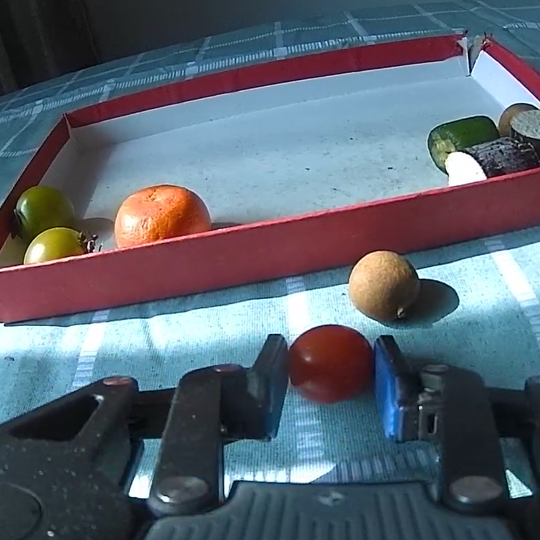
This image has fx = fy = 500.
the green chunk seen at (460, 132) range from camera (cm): 23.7
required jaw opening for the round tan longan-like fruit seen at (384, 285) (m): 0.027
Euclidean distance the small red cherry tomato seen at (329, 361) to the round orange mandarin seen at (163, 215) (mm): 105
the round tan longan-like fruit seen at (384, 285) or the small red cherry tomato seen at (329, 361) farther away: round tan longan-like fruit
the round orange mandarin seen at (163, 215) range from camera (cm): 20.4
